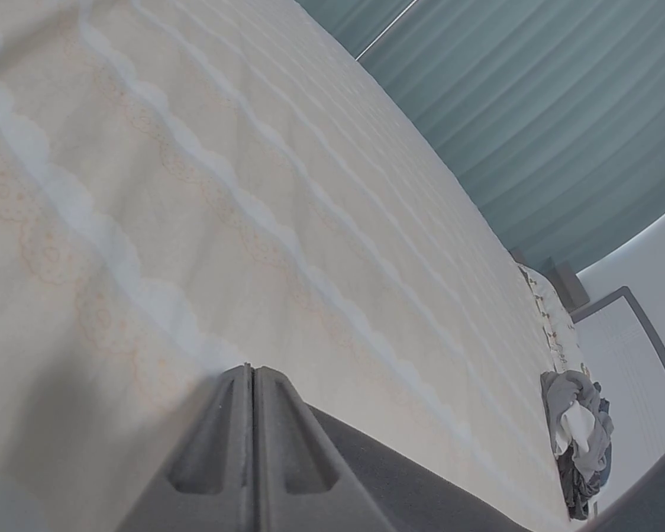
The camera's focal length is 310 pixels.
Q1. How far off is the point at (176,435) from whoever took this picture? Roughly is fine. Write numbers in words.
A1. eight centimetres

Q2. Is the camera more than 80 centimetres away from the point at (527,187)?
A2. yes

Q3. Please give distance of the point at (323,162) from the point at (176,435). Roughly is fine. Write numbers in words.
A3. twenty-two centimetres

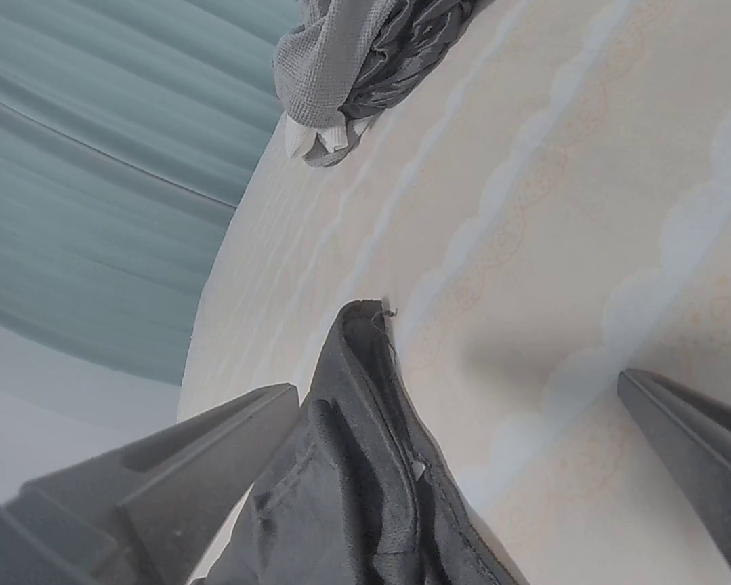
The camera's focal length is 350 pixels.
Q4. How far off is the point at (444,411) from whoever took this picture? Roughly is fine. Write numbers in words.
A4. thirteen centimetres

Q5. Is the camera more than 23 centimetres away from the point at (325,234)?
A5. yes

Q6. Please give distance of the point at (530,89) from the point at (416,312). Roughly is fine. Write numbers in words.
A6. twelve centimetres

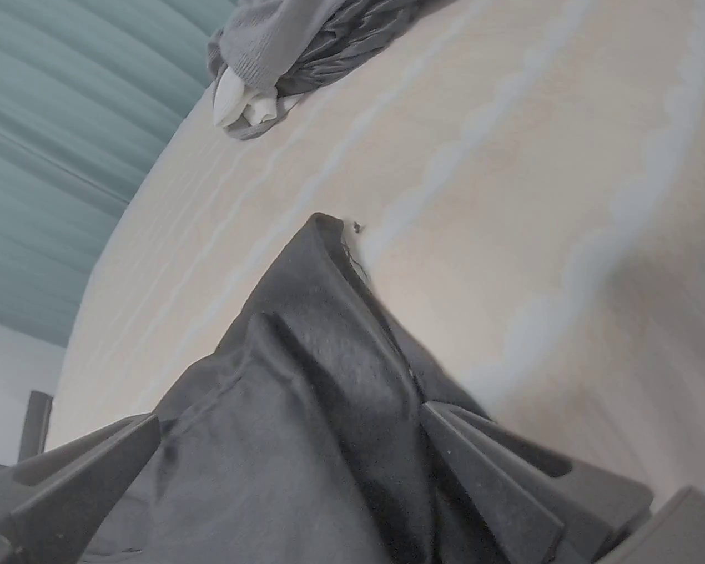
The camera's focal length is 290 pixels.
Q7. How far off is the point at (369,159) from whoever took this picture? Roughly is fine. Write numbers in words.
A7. sixteen centimetres

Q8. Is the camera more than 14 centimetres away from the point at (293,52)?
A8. yes

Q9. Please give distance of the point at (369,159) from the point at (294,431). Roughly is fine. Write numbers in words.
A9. fifteen centimetres

